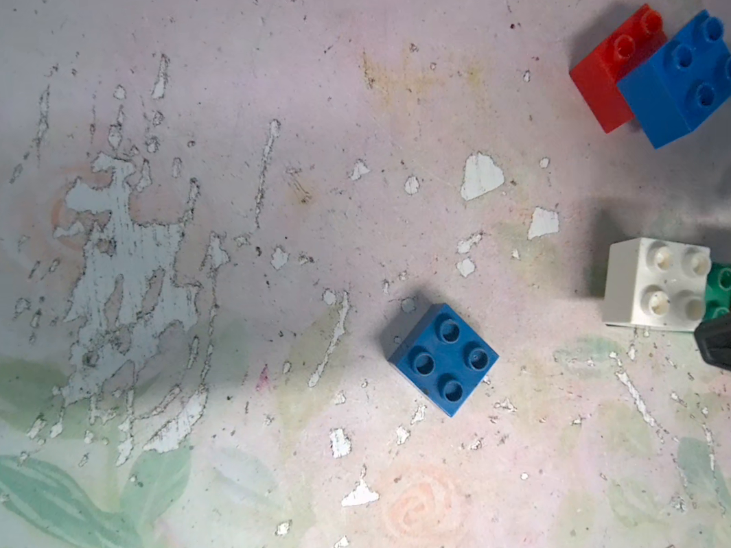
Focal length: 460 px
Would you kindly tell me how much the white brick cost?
I'm sorry, but I can't tell its price from a photo.
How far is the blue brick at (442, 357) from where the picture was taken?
About 18.5 centimeters.
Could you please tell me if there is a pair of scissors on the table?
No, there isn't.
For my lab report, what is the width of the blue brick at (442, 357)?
Best guess: 3.4 centimeters.
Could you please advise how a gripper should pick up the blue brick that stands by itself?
Grip two opposite sides, then lift straight up.
